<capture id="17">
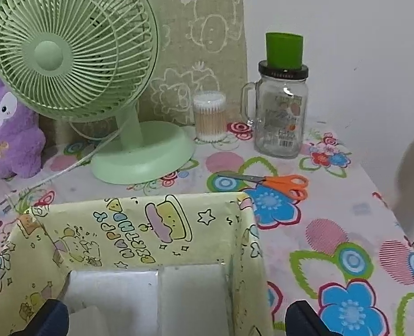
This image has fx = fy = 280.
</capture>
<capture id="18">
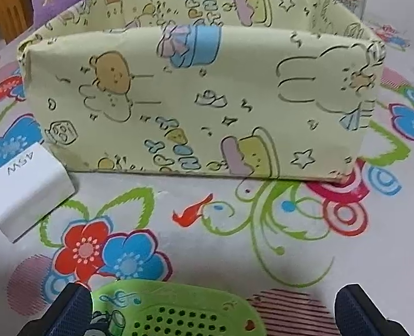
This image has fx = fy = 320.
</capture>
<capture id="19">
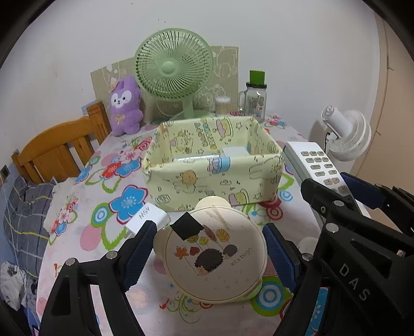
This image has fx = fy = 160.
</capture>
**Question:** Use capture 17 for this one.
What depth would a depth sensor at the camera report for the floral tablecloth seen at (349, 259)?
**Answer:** roughly 10.4 in

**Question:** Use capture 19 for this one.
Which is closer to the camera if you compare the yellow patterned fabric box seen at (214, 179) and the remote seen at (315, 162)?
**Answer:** the remote

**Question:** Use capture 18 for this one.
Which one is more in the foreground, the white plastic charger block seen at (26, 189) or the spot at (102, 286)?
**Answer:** the spot at (102, 286)

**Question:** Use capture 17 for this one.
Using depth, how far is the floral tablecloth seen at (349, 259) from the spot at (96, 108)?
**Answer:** roughly 13.3 in

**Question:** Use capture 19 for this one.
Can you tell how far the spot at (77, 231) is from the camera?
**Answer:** roughly 8.9 in

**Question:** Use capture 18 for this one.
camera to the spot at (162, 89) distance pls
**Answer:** roughly 6.1 in

